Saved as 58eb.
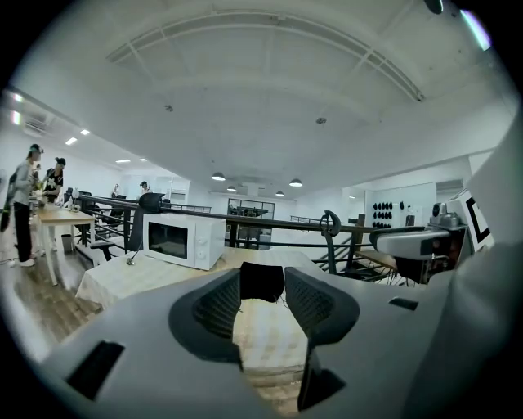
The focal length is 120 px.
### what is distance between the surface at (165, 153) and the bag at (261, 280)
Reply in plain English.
roughly 13.6 ft

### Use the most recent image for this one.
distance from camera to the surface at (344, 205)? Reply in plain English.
About 12.8 ft from the camera.

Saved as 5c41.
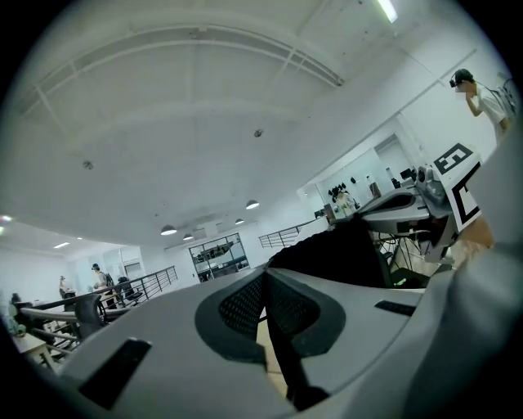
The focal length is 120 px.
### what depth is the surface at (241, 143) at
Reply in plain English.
9.3 ft from the camera.

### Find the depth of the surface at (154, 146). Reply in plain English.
Approximately 6.1 ft.

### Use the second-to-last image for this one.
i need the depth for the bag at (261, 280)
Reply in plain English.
I'd estimate 1.8 ft.

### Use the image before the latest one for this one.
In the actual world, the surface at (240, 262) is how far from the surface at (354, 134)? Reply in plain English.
That's roughly 13.1 ft.

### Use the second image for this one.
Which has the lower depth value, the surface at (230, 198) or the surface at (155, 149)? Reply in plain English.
Going with the surface at (155, 149).

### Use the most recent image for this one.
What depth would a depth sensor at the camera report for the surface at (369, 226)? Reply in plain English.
The surface at (369, 226) sits about 0.5 ft away.

